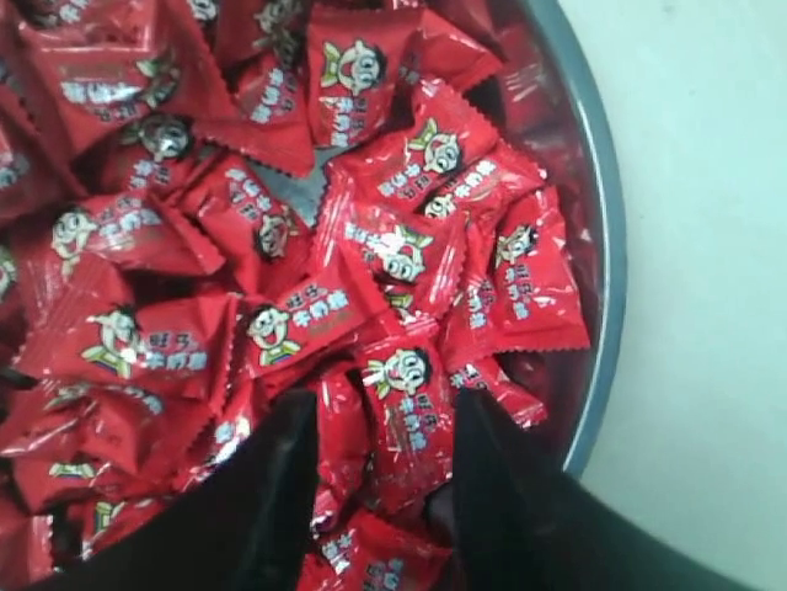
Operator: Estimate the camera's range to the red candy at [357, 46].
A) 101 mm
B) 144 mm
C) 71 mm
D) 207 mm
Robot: B
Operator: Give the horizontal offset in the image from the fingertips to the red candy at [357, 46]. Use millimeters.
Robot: 7 mm left
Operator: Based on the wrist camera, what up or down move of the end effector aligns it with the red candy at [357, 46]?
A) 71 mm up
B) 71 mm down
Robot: A
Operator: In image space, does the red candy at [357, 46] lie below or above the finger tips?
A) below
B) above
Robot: B
